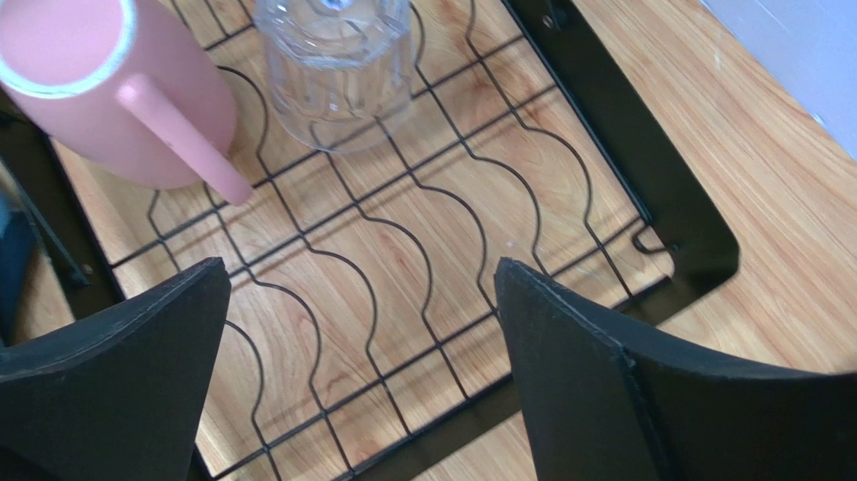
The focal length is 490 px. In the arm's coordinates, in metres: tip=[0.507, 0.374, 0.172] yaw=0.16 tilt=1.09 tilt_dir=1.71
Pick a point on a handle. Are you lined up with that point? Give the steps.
Handle: at (141, 97)
Where the gripper would land if lowered straight down: (356, 295)
Offset right in the picture ≈ -0.085 m
Offset up in the picture ≈ 0.069 m
Picture right, in the arm's axes = (cos(yaw), sin(yaw)) = (cos(0.16), sin(0.16)) = (0.987, 0.159)
Picture up, in the arm's axes = (-sin(yaw), cos(yaw)) = (-0.159, 0.987)
Move = offset right · picture right + offset up · picture up = -0.085 · (0.987, 0.159) + 0.069 · (-0.159, 0.987) = (-0.095, 0.055) m
New position = tip + move = (0.507, 0.374) + (-0.095, 0.055) = (0.412, 0.429) m
Distance to move = √((-0.095)² + 0.055²) = 0.110 m
Lined up (within 0.02 m)? 0.110 ≥ 0.02, so no
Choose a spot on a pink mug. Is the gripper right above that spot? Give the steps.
Pink mug: at (103, 69)
Where the gripper would land if lowered straight down: (356, 295)
Offset right in the picture ≈ -0.096 m
Offset up in the picture ≈ 0.077 m
Picture right, in the arm's axes = (cos(yaw), sin(yaw)) = (cos(0.16), sin(0.16)) = (0.987, 0.159)
Picture up, in the arm's axes = (-sin(yaw), cos(yaw)) = (-0.159, 0.987)
Move = offset right · picture right + offset up · picture up = -0.096 · (0.987, 0.159) + 0.077 · (-0.159, 0.987) = (-0.107, 0.061) m
New position = tip + move = (0.507, 0.374) + (-0.107, 0.061) = (0.400, 0.435) m
Distance to move = √((-0.107)² + 0.061²) = 0.123 m
Lined up (within 0.02 m)? 0.123 ≥ 0.02, so no
